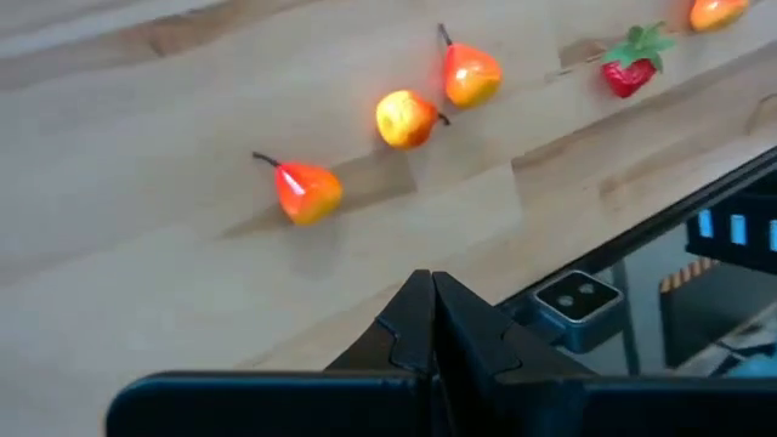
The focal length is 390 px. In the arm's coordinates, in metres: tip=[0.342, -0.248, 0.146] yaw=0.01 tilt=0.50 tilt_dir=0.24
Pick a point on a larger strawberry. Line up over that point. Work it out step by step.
Larger strawberry: at (633, 62)
Going straight down, the gripper lands at: (317, 218)
Offset right in the image ≈ 0.207 m
Offset up in the image ≈ 0.085 m
Image right, in the arm's axes = (cos(yaw), sin(yaw)) = (cos(0.01), sin(0.01)) = (1.000, 0.010)
Image up, in the arm's axes = (-sin(yaw), cos(yaw)) = (-0.010, 1.000)
Move = offset right * image right + offset up * image up = 0.207 * (1.000, 0.010) + 0.085 * (-0.010, 1.000) = (0.206, 0.087) m
Goal = tip + move = (0.342, -0.248) + (0.206, 0.087) = (0.548, -0.161) m
Length of the move = sqrt(0.206^2 + 0.087^2) = 0.224 m
Already lined up (within 0.02 m)? 0.224 >= 0.02, so no
